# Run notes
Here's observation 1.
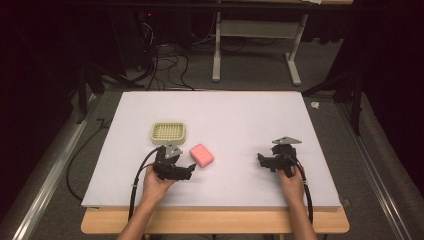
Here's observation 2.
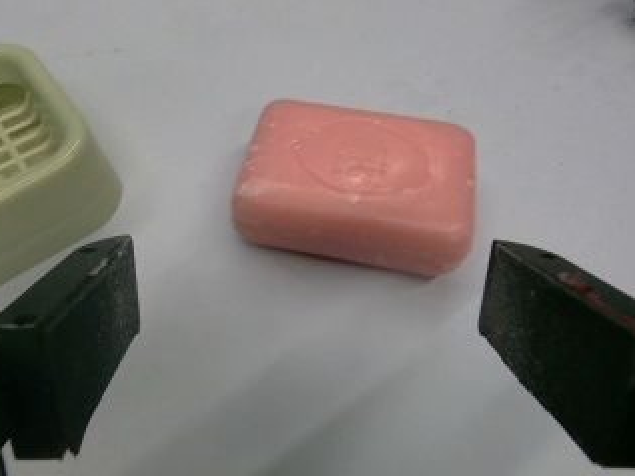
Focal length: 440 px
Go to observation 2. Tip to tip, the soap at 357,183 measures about 74 mm.
